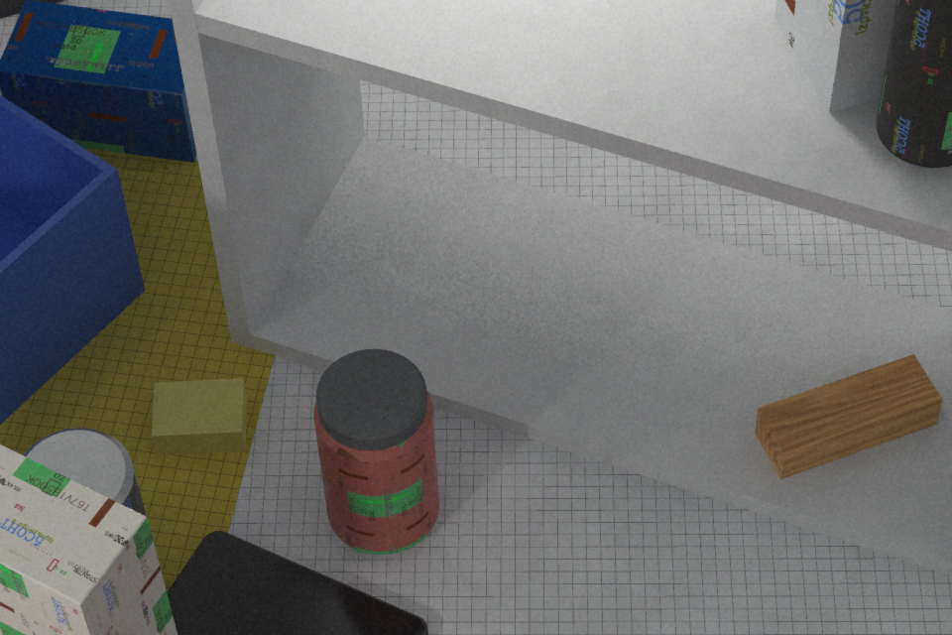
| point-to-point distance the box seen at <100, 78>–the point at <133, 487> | 0.4 m |
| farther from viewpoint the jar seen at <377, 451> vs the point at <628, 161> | the point at <628, 161> |
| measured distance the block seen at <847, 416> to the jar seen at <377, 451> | 0.3 m |
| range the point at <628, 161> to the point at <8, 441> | 0.4 m |
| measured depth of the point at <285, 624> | 1.3 m |
